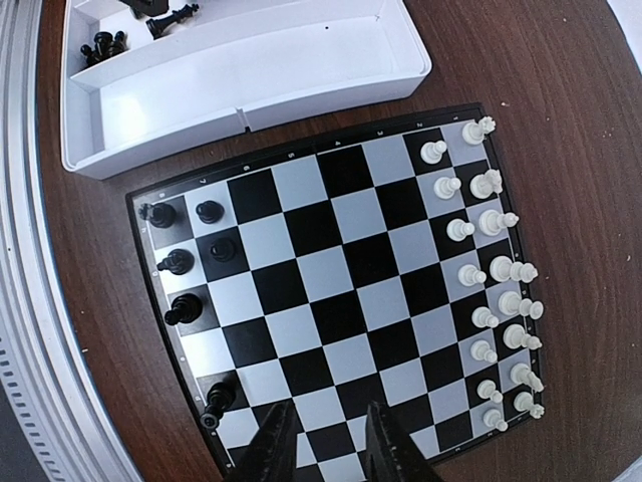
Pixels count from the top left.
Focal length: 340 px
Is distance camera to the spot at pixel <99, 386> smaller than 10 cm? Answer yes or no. no
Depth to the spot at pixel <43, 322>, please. 22.0 cm
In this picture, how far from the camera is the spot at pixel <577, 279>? 26.3 cm
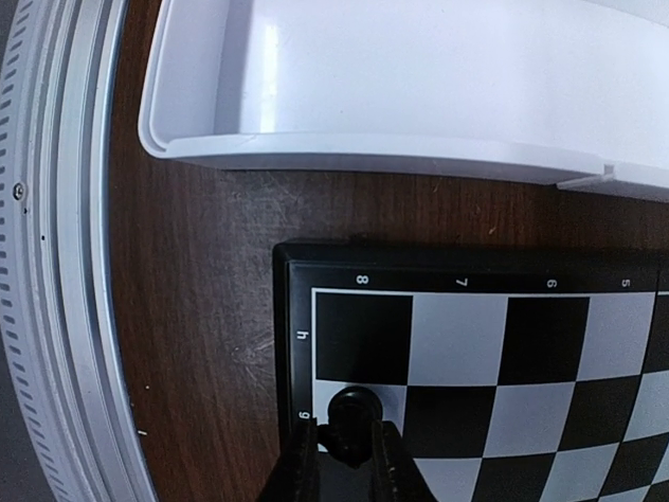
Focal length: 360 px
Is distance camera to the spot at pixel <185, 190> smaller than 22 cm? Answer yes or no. yes
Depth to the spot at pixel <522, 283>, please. 10.5 cm
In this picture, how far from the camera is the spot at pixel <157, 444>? 15.9 cm
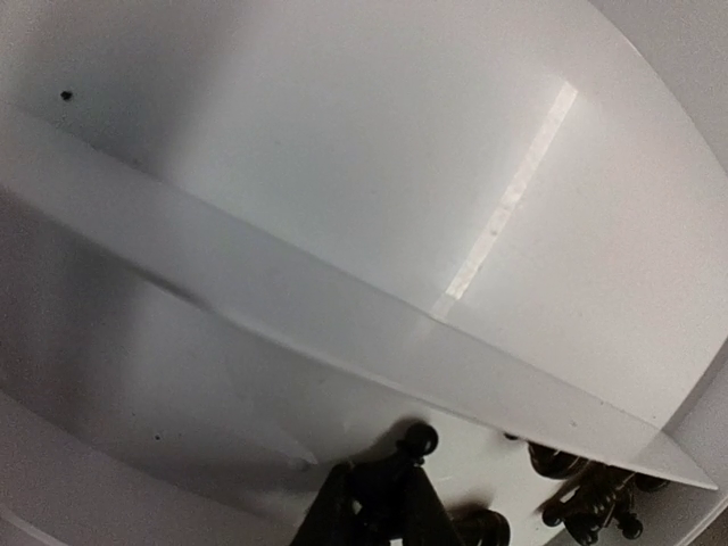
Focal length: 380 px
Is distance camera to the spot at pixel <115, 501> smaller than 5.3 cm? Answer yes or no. no
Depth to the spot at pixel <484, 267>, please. 7.6 cm
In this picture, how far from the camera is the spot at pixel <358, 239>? 7.0 cm
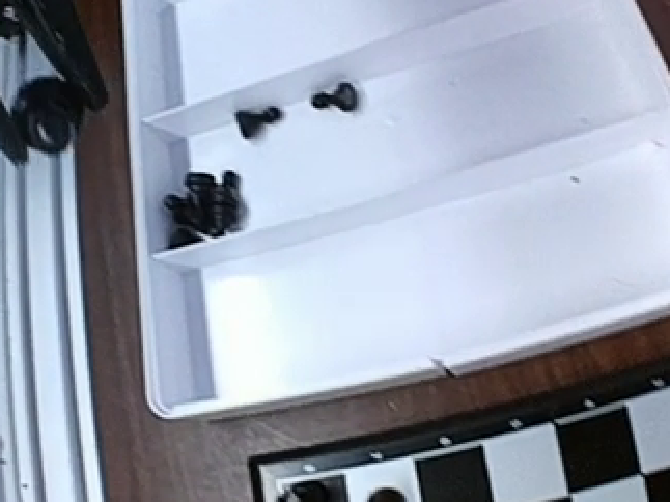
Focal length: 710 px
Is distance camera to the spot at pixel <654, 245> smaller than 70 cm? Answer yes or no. yes
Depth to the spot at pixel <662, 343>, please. 29.9 cm
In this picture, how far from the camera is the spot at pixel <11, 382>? 39.1 cm
